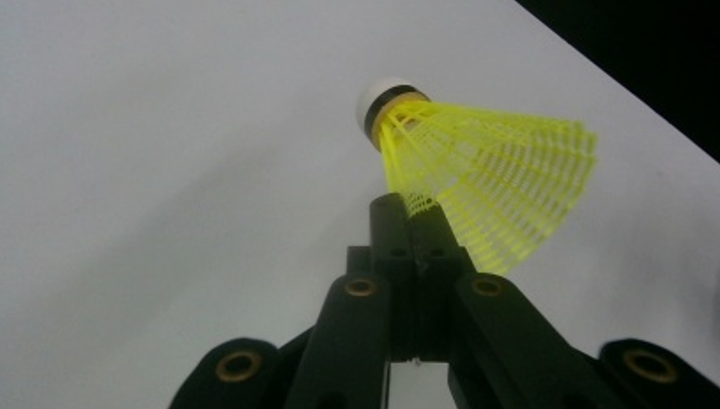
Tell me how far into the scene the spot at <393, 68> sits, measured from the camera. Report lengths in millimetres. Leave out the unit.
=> 285
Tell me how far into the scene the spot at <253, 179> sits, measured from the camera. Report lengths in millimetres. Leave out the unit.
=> 206
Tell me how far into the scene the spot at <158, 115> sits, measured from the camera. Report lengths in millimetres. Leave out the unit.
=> 205
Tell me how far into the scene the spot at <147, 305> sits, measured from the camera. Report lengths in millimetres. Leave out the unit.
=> 162
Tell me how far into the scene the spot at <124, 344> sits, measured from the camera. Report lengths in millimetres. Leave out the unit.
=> 154
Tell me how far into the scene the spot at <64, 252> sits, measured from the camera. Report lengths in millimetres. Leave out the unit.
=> 162
